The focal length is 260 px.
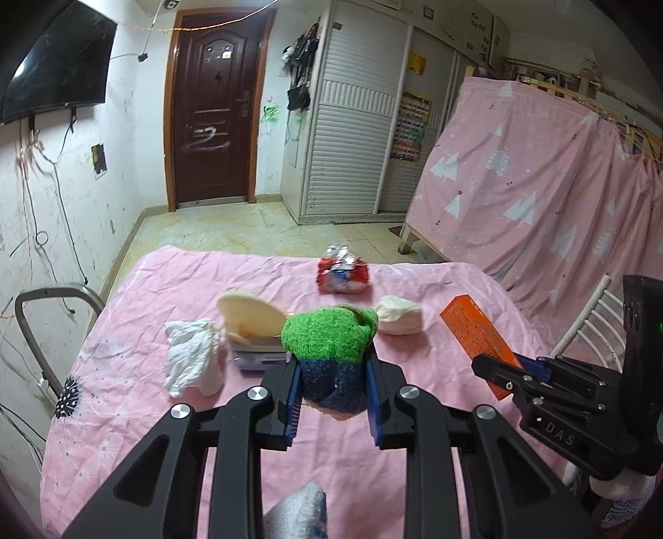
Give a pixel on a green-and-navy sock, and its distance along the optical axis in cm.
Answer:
[336, 348], 10.1 cm

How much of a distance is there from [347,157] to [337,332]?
81.16 inches

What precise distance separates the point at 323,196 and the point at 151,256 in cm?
187.6

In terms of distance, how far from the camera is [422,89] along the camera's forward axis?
1.71 meters

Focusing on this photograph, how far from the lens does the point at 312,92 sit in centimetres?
144.6

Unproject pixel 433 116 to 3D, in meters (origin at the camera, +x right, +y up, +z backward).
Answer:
(0.960, 1.592, -1.924)

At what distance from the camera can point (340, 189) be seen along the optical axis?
2059 millimetres

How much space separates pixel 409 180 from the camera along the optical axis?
90.72 inches

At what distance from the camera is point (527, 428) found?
0.09m

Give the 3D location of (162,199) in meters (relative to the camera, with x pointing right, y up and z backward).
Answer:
(-1.651, 0.806, -1.970)

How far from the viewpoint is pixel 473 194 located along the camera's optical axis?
1.32 m

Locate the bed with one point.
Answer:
(124,415)

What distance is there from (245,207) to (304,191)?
0.71 metres

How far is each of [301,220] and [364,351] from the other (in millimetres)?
2095

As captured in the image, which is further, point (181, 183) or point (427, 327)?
point (181, 183)

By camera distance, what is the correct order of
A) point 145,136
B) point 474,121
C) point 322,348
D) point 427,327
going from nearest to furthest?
1. point 322,348
2. point 427,327
3. point 474,121
4. point 145,136

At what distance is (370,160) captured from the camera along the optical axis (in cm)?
197.5

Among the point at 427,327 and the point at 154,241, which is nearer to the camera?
the point at 427,327

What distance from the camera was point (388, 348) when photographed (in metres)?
0.25
